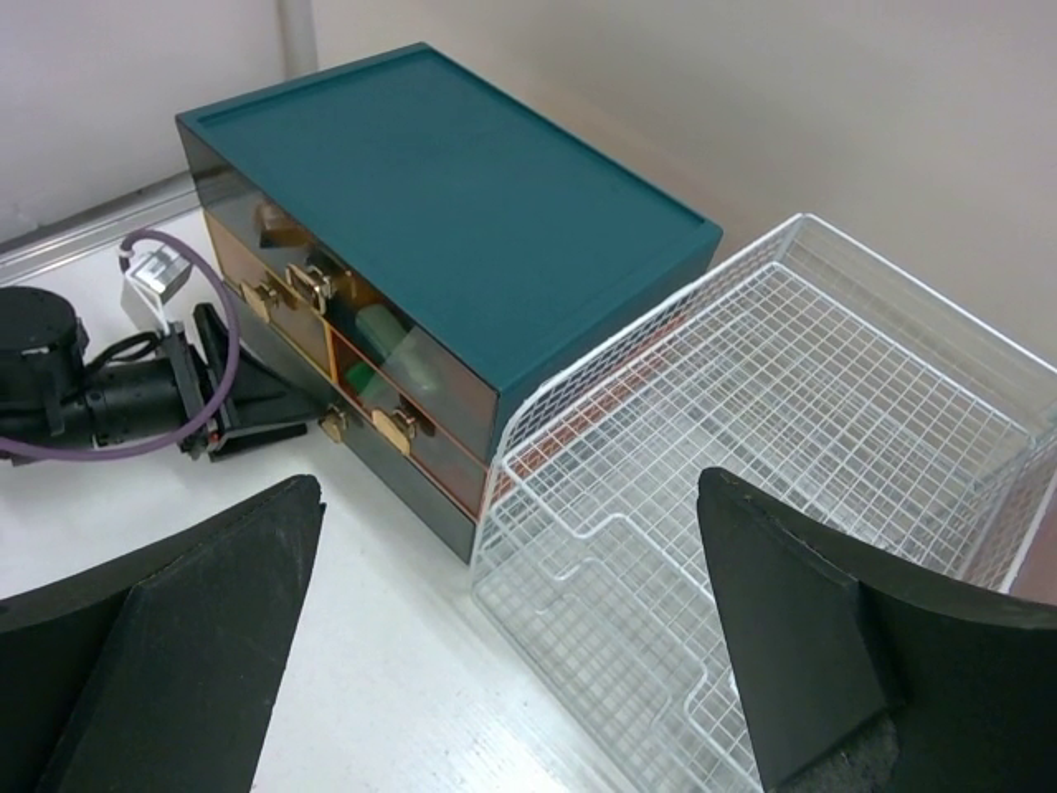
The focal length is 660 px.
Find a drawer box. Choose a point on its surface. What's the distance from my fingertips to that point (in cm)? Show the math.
Where the fingertips would meet: pixel (508, 486), depth ≈ 14.9 cm
Drawer box: pixel (431, 240), depth ≈ 41.3 cm
Forward = object depth − fingertip depth = 41.3 − 14.9 = 26.4 cm
Right of the fingertips ≈ -5.8 cm
Down from the fingertips ≈ -12.1 cm
Distance = √(forward² + right² + down²) = √(26.4² + (-5.8)² + (-12.1)²) = 29.6 cm
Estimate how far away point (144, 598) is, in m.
0.082
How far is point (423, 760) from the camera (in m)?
0.441
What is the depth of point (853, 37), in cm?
42.1
